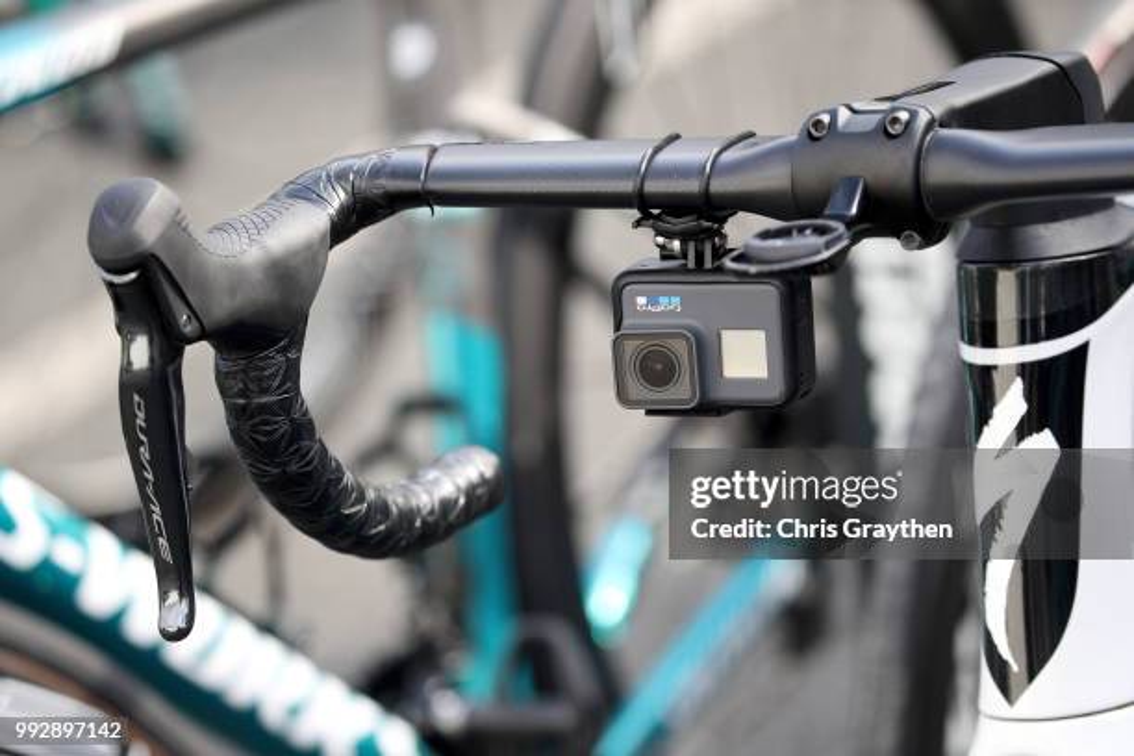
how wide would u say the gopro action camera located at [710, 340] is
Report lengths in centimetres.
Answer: 7.0 centimetres
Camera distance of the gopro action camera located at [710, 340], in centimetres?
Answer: 104.8 centimetres
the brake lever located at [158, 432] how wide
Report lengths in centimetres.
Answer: 2.0 centimetres
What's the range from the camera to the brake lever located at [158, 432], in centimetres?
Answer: 102.6 centimetres
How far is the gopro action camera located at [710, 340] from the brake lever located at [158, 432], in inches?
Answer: 7.6 inches
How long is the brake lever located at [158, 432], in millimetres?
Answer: 127 millimetres
